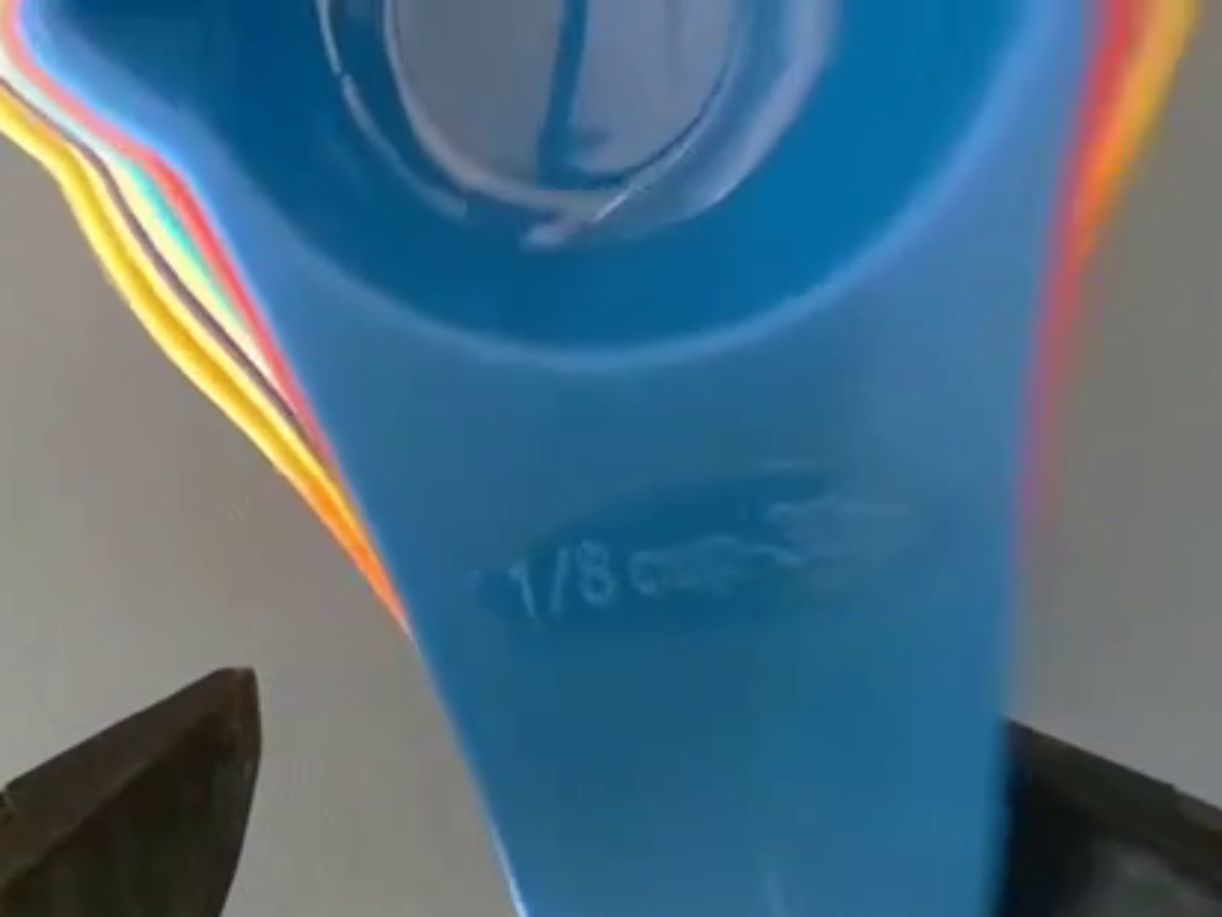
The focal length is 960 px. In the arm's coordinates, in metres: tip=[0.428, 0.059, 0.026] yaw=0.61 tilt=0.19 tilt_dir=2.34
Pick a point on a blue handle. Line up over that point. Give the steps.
Blue handle: pixel (938, 862)
Going straight down, the gripper lands at: (560, 713)
Gap right in the image ≈ 0.030 m
Gap up in the image ≈ -0.003 m
Image right, in the arm's axes = (cos(yaw), sin(yaw)) = (cos(0.61), sin(0.61)) = (0.820, 0.573)
Image up, in the arm's axes = (-sin(yaw), cos(yaw)) = (-0.573, 0.820)
Move = gap right · image right + gap up · image up = 0.030 · (0.820, 0.573) + (-0.003) · (-0.573, 0.820) = (0.026, 0.015) m
Goal = tip + move = (0.428, 0.059) + (0.026, 0.015) = (0.454, 0.074) m
Distance to move = √(0.026² + 0.015²) = 0.030 m
Already lined up (within 0.02 m)? 0.030 ≥ 0.02, so no
